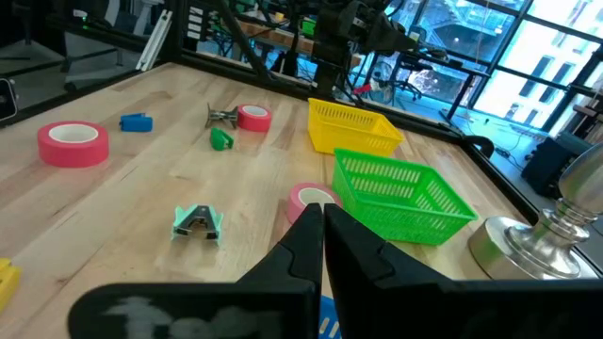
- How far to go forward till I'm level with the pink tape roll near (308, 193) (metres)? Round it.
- 0.23 m.
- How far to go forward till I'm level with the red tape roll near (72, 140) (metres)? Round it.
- 0.22 m.
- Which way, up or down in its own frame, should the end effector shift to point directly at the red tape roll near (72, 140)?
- Down.
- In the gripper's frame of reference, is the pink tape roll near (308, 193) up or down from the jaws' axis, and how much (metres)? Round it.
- Down: 0.10 m.
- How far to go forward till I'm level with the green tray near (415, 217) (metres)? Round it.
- 0.19 m.
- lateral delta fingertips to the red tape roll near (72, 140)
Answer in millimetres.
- Left: 257 mm.
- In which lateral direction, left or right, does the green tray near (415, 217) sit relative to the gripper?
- Right.
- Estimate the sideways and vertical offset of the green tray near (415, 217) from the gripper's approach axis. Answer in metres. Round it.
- Right: 0.11 m, down: 0.11 m.
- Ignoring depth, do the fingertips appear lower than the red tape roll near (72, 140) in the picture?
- Yes.
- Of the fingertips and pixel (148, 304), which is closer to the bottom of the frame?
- Pixel (148, 304).
